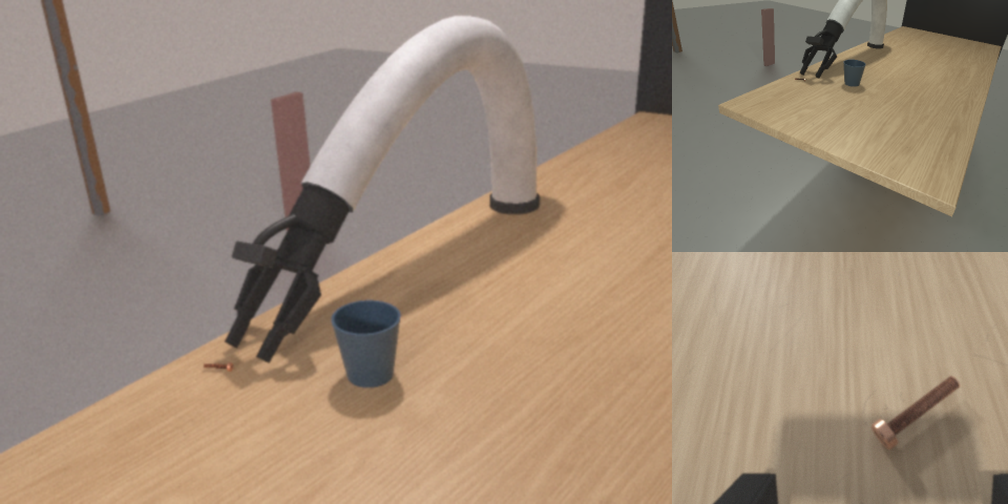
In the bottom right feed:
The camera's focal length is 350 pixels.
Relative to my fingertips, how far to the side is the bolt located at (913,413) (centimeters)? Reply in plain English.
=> The lateral shift required before the jaws line up with the bolt located at (913,413) is 1.1 cm right.
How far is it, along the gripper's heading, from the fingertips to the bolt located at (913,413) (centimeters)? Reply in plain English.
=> Depth-wise, along the approach, the bolt located at (913,413) lies in front of the fingers by 2.8 cm.
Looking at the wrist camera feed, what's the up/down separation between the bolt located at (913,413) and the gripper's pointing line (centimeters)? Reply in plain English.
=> In the gripper frame, the vertical correction needed to align with the bolt located at (913,413) is 1.9 cm up.
